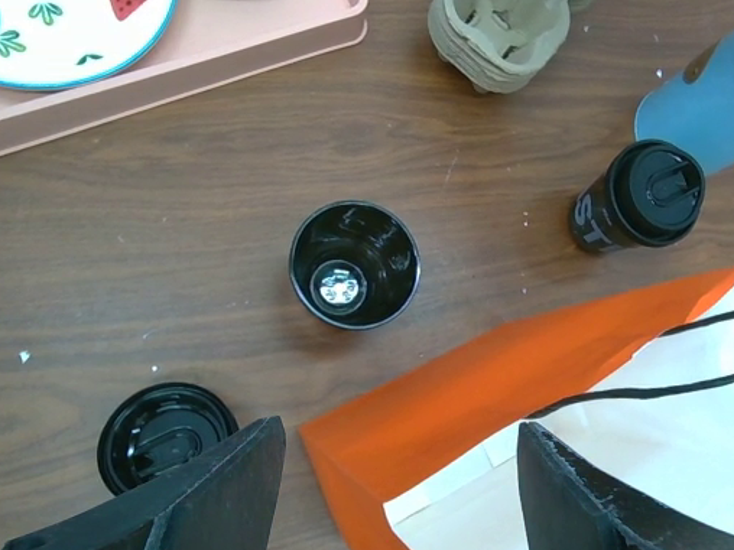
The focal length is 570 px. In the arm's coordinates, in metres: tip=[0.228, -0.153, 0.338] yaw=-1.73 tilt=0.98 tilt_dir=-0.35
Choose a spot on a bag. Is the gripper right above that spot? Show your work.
Bag: pixel (409, 458)
Where the gripper would land: (307, 413)
Gap right in the picture ≈ 0.025 m
Gap up in the picture ≈ -0.015 m
Picture right, in the arm's axes = (cos(yaw), sin(yaw)) = (cos(-1.73), sin(-1.73)) = (-0.159, -0.987)
Picture up, in the arm's axes = (-sin(yaw), cos(yaw)) = (0.987, -0.159)
Move = gap right × picture right + gap up × picture up = 0.025 × (-0.159, -0.987) + (-0.015) × (0.987, -0.159) = (-0.019, -0.022) m
Goal = tip + move = (0.228, -0.153) + (-0.019, -0.022) = (0.209, -0.175) m
Distance to move = √((-0.019)² + (-0.022)²) = 0.029 m
Lined up (within 0.02 m)? 0.029 ≥ 0.02, so no
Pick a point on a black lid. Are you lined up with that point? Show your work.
Black lid: pixel (168, 422)
Where the gripper would land: (307, 413)
Gap right in the picture ≈ -0.100 m
Gap up in the picture ≈ -0.006 m
Picture right, in the arm's axes = (cos(yaw), sin(yaw)) = (cos(-1.73), sin(-1.73)) = (-0.159, -0.987)
Picture up, in the arm's axes = (-sin(yaw), cos(yaw)) = (0.987, -0.159)
Move = gap right × picture right + gap up × picture up = -0.100 × (-0.159, -0.987) + (-0.006) × (0.987, -0.159) = (0.010, 0.100) m
Goal = tip + move = (0.228, -0.153) + (0.010, 0.100) = (0.238, -0.053) m
Distance to move = √(0.010² + 0.100²) = 0.100 m
Lined up (within 0.02 m)? 0.100 ≥ 0.02, so no
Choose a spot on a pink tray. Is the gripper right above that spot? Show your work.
Pink tray: pixel (226, 38)
Where the gripper would land: (307, 413)
Gap right in the picture ≈ -0.075 m
Gap up in the picture ≈ 0.302 m
Picture right, in the arm's axes = (cos(yaw), sin(yaw)) = (cos(-1.73), sin(-1.73)) = (-0.159, -0.987)
Picture up, in the arm's axes = (-sin(yaw), cos(yaw)) = (0.987, -0.159)
Move = gap right × picture right + gap up × picture up = -0.075 × (-0.159, -0.987) + 0.302 × (0.987, -0.159) = (0.310, 0.026) m
Goal = tip + move = (0.228, -0.153) + (0.310, 0.026) = (0.538, -0.127) m
Distance to move = √(0.310² + 0.026²) = 0.311 m
Lined up (within 0.02 m)? 0.311 ≥ 0.02, so no
